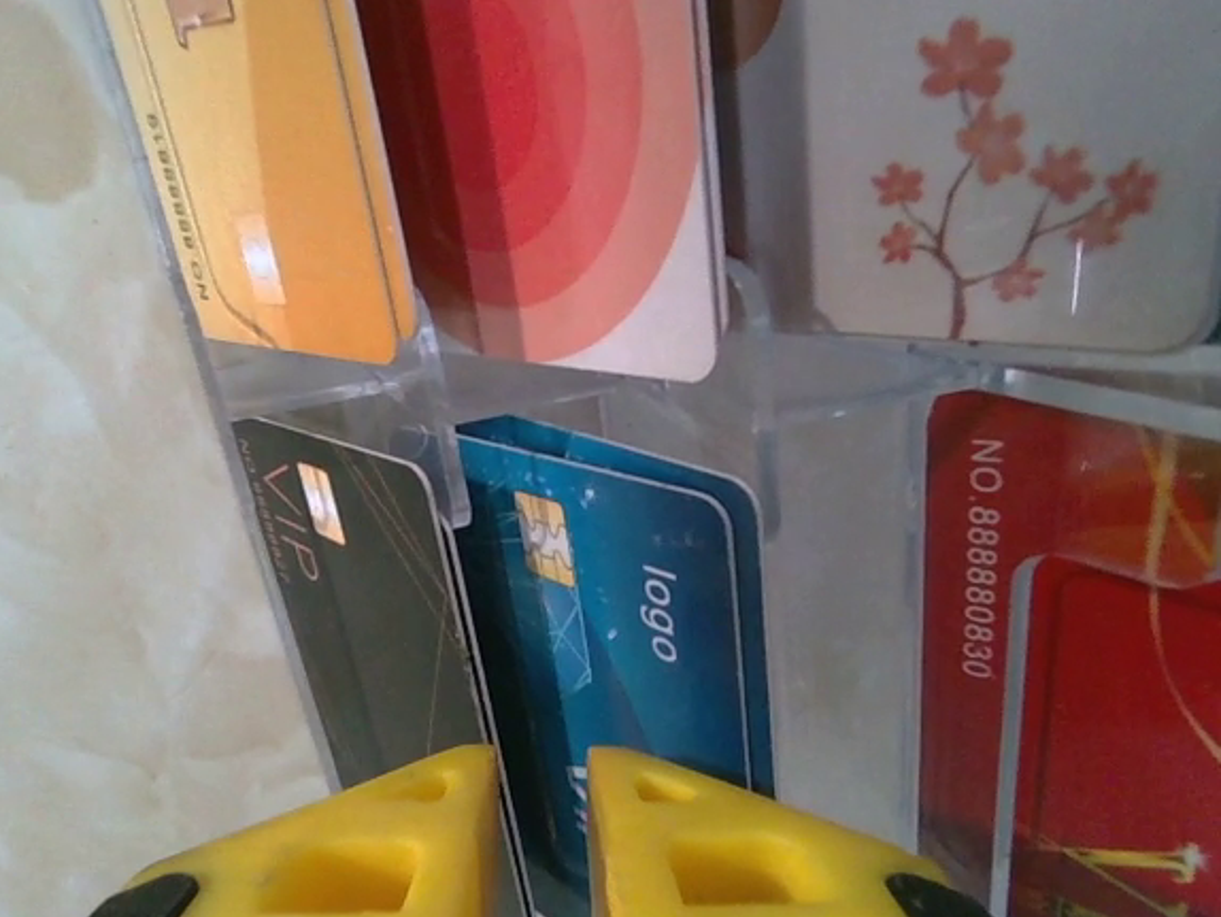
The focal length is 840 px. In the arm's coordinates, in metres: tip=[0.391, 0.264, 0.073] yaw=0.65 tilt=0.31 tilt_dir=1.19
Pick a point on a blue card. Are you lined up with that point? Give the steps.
Blue card: at (647, 592)
Going straight down, the gripper lands at: (516, 720)
Error right in the picture ≈ 0.010 m
Error up in the picture ≈ 0.024 m
Picture right, in the arm's axes = (cos(yaw), sin(yaw)) = (cos(0.65), sin(0.65)) = (0.796, 0.605)
Picture up, in the arm's axes = (-sin(yaw), cos(yaw)) = (-0.605, 0.796)
Move = error right × picture right + error up × picture up = 0.010 × (0.796, 0.605) + 0.024 × (-0.605, 0.796) = (-0.007, 0.025) m
Target = tip + move = (0.391, 0.264) + (-0.007, 0.025) = (0.384, 0.289) m
Length of the move = √((-0.007)² + 0.025²) = 0.026 m
Lined up (within 0.02 m)? 0.026 ≥ 0.02, so no
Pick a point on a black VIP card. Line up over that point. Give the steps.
Black VIP card: at (360, 613)
Going straight down, the gripper lands at: (516, 720)
Error right in the picture ≈ -0.019 m
Error up in the picture ≈ 0.012 m
Picture right, in the arm's axes = (cos(yaw), sin(yaw)) = (cos(0.65), sin(0.65)) = (0.796, 0.605)
Picture up, in the arm's axes = (-sin(yaw), cos(yaw)) = (-0.605, 0.796)
Move = error right × picture right + error up × picture up = -0.019 × (0.796, 0.605) + 0.012 × (-0.605, 0.796) = (-0.022, -0.002) m
Target = tip + move = (0.391, 0.264) + (-0.022, -0.002) = (0.369, 0.262) m
Length of the move = √((-0.022)² + (-0.002)²) = 0.022 m
Lined up already (within 0.02 m)? 0.022 ≥ 0.02, so no
